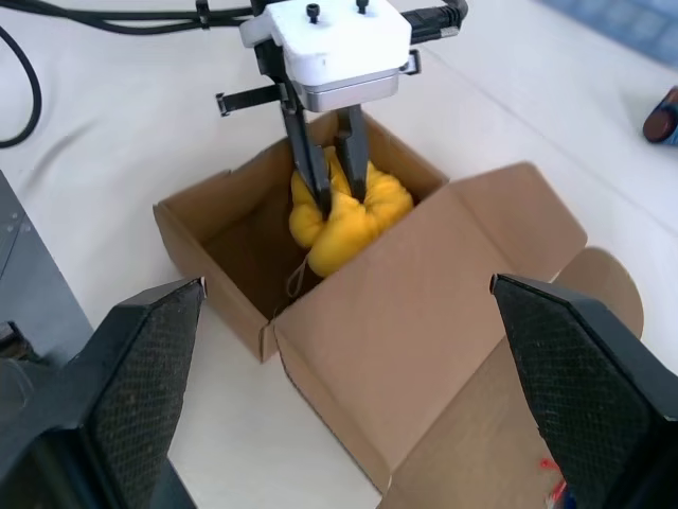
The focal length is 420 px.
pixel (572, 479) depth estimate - 2.8 in.
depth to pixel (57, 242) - 10.2 in.
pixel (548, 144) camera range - 15.1 in.
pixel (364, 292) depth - 8.0 in.
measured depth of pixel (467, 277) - 8.7 in.
